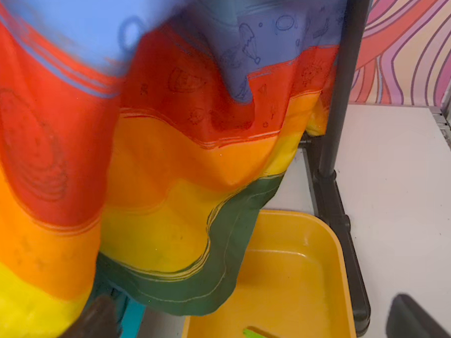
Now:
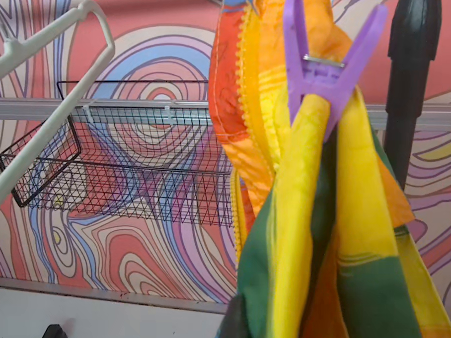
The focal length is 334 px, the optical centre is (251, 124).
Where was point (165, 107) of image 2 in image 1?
out of view
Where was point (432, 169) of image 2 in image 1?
out of view
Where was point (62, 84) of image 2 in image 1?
out of view
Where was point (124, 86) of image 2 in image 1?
out of view
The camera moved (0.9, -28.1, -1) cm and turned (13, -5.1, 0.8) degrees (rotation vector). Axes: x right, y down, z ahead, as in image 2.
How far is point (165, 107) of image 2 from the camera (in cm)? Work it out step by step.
Same point in image 1: out of view, so can't triangulate
Depth by eye: about 54.4 cm
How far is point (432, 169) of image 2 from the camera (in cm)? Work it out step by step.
Same point in image 1: out of view, so can't triangulate
Depth by eye: about 56.0 cm
